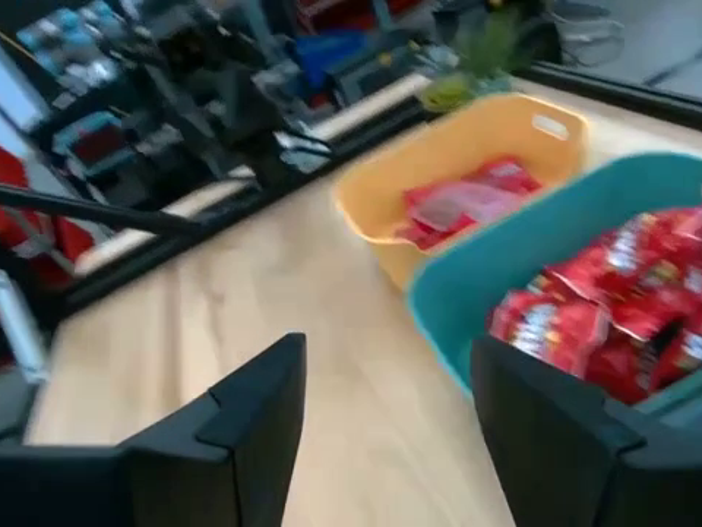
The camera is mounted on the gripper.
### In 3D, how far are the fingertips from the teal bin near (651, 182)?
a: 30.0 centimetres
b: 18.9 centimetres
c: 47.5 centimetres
a

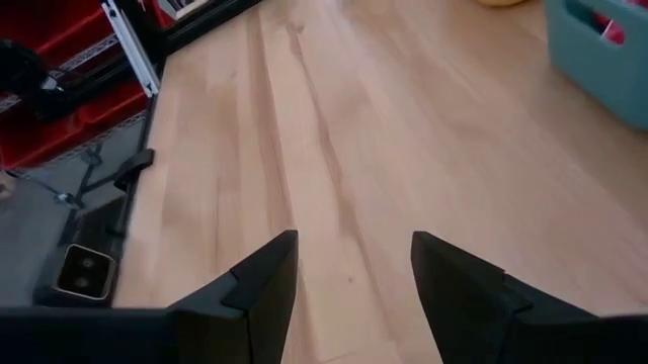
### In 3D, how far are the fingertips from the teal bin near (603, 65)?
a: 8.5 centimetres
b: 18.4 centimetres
b

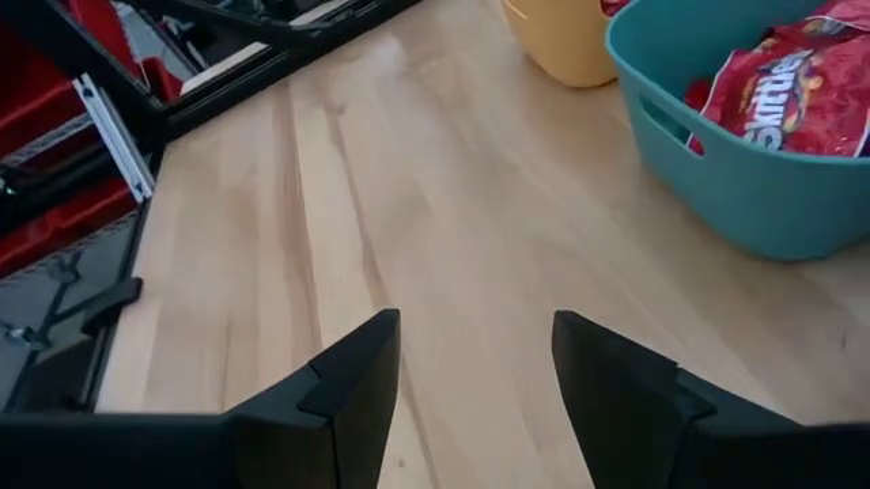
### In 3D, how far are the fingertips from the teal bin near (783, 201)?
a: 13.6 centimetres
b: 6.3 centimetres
a

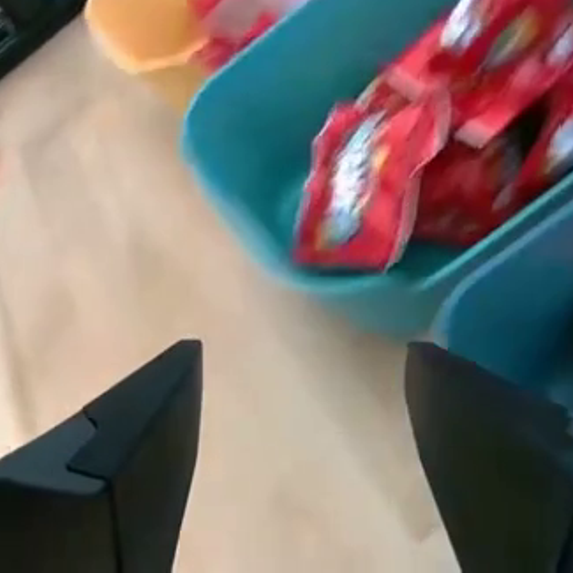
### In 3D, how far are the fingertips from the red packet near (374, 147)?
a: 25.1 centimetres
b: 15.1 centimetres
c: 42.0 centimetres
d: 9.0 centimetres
b

